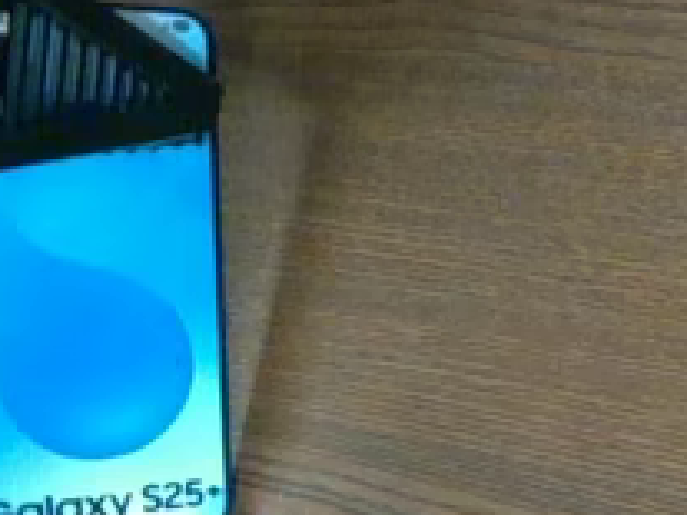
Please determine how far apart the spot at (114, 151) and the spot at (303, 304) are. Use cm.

The vector from the spot at (114, 151) to the spot at (303, 304) has a length of 7.7 cm.

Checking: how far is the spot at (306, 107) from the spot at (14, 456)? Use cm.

The segment joining the spot at (306, 107) and the spot at (14, 456) has a length of 13.9 cm.

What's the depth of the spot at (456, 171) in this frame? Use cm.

The range from the camera to the spot at (456, 171) is 33.1 cm.

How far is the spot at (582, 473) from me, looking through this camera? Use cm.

From the lens, the spot at (582, 473) is about 29.4 cm away.

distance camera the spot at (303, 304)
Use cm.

From the viewpoint of this photo, the spot at (303, 304) is 35.2 cm away.

